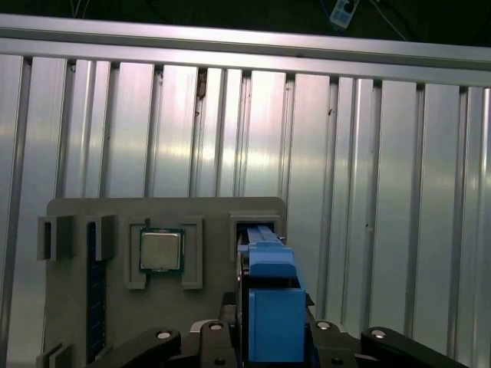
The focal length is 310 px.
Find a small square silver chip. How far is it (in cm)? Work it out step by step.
Pixel: (161, 245)
Opposite edges: (140, 251), (180, 251)
Apparent span = 180 - 140 = 40 px
Real span ≈ 3.3 cm
Depth = focal length · real span / apparent span = 310 · 3.3 / 40 = 25.6 cm
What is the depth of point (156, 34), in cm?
27.4
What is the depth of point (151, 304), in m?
0.259
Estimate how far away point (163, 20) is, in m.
1.120
